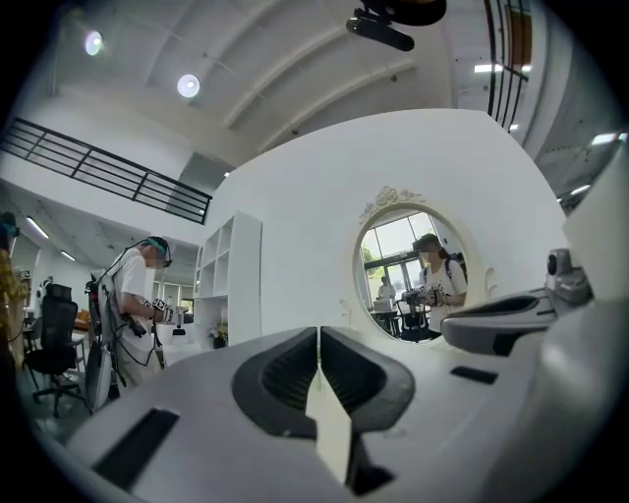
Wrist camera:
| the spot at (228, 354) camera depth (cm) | 6.4 |
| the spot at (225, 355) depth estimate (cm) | 6.3 |
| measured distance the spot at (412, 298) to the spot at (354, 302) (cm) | 24.2 |
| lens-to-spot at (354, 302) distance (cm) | 59.8 |
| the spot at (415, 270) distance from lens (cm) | 54.8 |
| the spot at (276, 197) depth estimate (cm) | 119.0 |
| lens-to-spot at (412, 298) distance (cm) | 52.8 |
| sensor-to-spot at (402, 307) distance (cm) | 53.9 |
